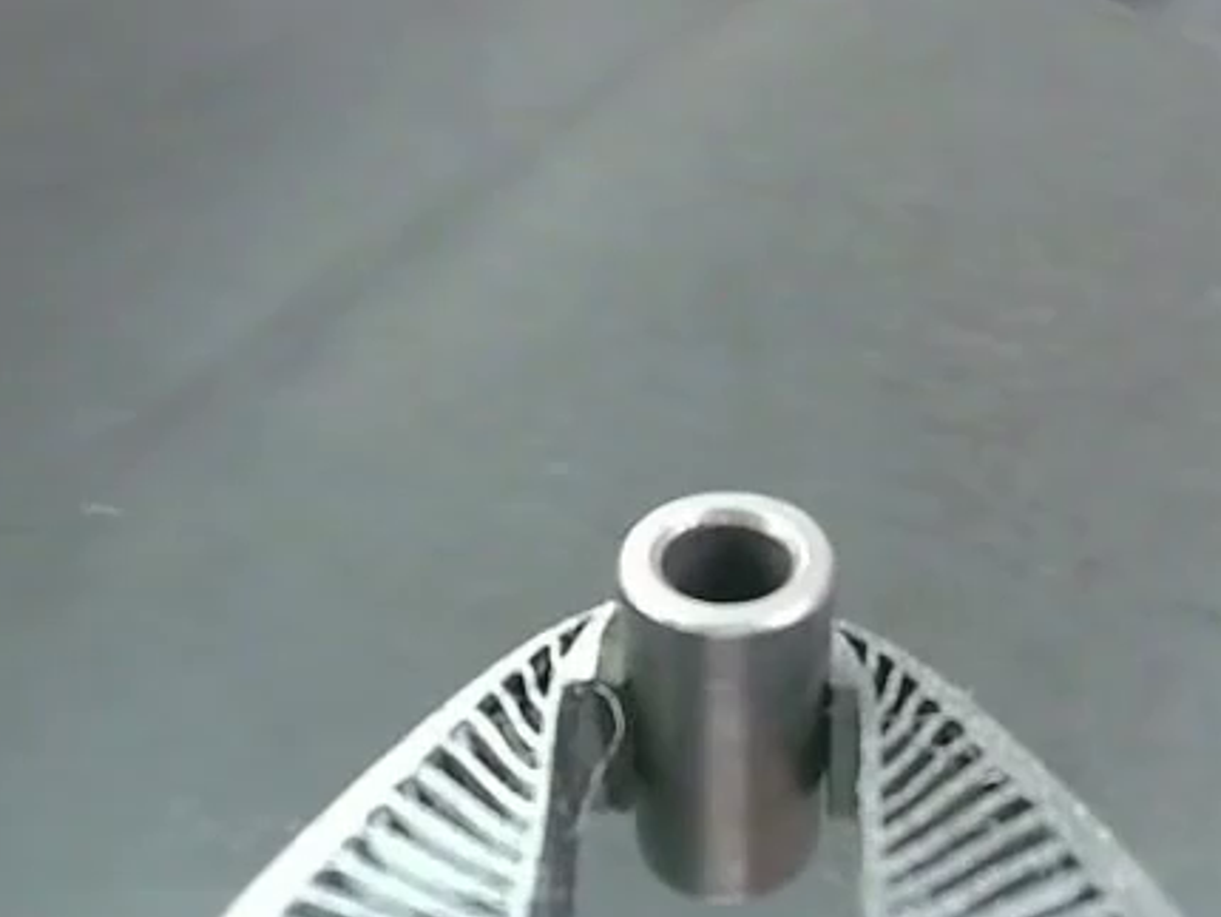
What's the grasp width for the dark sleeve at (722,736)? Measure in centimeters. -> ~2.0 centimeters
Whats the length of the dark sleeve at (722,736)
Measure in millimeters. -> ~41 millimeters
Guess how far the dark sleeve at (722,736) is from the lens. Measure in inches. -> ~4.6 inches
